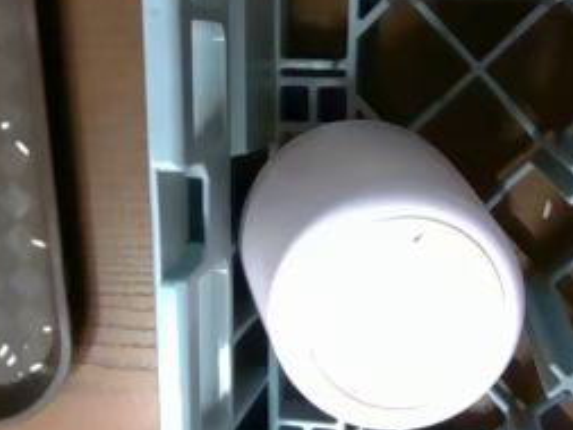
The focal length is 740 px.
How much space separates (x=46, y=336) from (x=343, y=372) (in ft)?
0.661

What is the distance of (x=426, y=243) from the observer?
6.05 inches

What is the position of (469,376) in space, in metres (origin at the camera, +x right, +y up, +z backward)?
(0.041, -0.036, -0.159)

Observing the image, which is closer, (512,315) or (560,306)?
(512,315)

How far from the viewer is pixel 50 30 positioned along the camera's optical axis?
11.67 inches

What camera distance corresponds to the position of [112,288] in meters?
0.314

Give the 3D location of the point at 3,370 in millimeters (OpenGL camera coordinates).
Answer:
(-126, -70, -331)

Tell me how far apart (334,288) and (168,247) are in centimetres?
6.0

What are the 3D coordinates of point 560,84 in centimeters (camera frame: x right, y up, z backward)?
(9.7, 4.6, -25.7)

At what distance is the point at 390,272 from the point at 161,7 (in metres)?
0.086

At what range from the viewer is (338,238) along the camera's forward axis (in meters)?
0.155

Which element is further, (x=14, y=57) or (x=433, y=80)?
(x=14, y=57)

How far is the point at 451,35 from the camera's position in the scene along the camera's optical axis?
0.816 ft

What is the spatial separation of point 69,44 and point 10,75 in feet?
0.090

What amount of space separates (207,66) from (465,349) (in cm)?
10.4

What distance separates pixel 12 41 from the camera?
0.298m

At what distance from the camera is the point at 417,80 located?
262 millimetres

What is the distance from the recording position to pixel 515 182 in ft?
0.838

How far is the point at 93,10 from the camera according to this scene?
291mm

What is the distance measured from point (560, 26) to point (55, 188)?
201 mm

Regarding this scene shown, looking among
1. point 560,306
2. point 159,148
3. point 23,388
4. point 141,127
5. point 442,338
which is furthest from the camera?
point 23,388

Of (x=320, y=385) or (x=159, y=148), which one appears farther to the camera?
(x=159, y=148)

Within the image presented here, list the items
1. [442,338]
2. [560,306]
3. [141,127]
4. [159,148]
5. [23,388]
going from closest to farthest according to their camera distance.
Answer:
[442,338] → [159,148] → [560,306] → [141,127] → [23,388]
